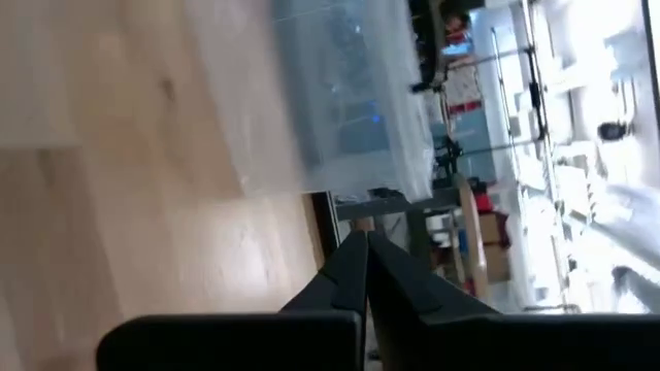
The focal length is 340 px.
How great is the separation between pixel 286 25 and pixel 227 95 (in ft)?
0.26

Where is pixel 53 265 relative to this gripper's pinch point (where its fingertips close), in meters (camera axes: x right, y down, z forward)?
(-0.138, 0.017, 0.040)

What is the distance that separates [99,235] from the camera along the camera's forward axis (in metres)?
0.17

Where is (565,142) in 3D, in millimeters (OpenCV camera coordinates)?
(2573, -488, 3715)

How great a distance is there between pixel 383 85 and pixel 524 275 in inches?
179.43

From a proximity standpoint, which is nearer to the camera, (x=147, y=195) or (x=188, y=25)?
(x=147, y=195)

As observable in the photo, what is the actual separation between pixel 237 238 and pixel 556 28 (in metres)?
4.39

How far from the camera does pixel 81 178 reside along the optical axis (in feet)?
0.55

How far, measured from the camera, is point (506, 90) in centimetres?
368.6

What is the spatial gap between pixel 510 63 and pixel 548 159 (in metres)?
1.17

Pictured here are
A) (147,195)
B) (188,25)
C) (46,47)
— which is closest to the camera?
(46,47)

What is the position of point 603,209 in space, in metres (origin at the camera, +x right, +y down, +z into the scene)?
(2.983, 0.263, 3.686)

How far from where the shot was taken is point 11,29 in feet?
0.49

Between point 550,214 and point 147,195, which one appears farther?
point 550,214

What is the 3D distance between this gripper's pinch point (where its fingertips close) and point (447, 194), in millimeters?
1426

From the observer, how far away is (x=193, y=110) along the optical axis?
251mm

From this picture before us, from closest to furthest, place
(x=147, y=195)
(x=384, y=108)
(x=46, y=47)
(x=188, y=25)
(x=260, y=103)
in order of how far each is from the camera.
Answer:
(x=46, y=47) < (x=147, y=195) < (x=384, y=108) < (x=188, y=25) < (x=260, y=103)

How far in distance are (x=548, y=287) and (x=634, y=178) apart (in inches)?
59.21

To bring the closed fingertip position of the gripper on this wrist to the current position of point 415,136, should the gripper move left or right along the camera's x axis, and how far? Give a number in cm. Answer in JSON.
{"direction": "right", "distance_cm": 4.4}

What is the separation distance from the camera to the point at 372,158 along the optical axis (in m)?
0.24

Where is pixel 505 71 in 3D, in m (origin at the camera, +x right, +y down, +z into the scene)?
(1.863, -1.260, 3.647)

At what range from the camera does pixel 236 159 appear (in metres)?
0.29

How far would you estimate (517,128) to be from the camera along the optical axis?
376.5 centimetres

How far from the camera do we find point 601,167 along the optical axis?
11.882 feet

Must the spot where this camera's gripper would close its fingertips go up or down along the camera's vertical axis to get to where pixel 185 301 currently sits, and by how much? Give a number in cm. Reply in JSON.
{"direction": "down", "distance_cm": 5.7}

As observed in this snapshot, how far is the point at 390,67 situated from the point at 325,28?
70 mm

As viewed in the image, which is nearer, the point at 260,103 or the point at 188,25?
the point at 188,25
